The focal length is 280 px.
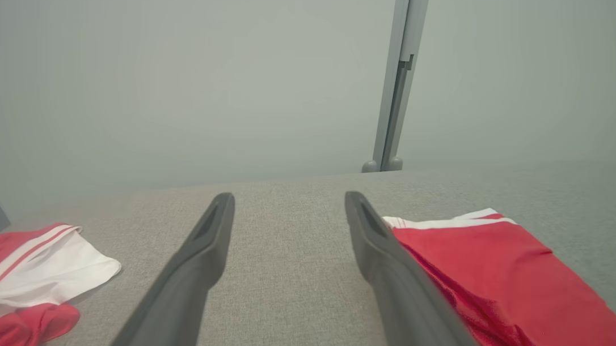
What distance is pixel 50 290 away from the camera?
21.7 centimetres

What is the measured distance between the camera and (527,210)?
358mm

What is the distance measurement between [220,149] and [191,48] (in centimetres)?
22.2

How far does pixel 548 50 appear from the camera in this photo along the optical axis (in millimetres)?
698

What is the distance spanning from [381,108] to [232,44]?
14.58 inches

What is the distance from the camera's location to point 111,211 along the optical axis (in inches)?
13.67

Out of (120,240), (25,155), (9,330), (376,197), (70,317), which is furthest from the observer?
(25,155)

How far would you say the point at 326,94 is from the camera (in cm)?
64.9

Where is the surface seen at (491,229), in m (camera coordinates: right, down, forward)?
(0.158, 0.049, 0.242)

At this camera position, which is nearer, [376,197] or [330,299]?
[330,299]

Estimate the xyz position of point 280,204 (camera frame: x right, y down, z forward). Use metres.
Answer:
(-0.035, 0.041, 0.357)

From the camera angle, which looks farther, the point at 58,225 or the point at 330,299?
the point at 58,225

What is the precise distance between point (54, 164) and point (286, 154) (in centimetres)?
52.9

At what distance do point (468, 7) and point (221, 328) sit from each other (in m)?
0.762

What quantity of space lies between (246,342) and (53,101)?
640 mm

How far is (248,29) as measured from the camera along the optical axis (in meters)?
0.556

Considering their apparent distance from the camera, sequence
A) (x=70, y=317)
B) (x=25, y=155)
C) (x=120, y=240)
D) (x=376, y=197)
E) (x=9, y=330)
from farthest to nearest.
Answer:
(x=25, y=155), (x=376, y=197), (x=120, y=240), (x=70, y=317), (x=9, y=330)

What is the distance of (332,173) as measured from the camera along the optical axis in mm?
745

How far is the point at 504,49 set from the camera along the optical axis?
0.679 m

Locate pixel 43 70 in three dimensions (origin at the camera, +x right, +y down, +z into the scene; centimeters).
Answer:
(-51.2, -20.1, 50.5)

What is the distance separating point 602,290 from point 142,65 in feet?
2.433

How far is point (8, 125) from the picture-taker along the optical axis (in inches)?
20.96
